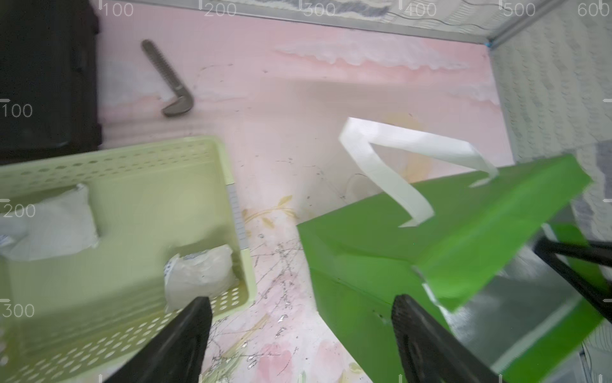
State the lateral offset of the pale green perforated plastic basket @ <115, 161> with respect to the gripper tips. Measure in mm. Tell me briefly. Close to 247mm to the left.
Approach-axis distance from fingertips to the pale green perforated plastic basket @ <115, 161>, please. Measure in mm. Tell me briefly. 205mm ahead.
